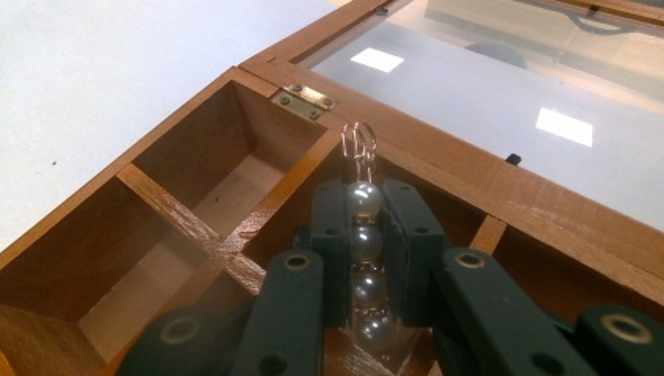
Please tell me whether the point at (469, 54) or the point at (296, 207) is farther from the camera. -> The point at (469, 54)
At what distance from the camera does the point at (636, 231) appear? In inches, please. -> 4.0 inches
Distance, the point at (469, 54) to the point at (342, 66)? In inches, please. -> 3.3 inches
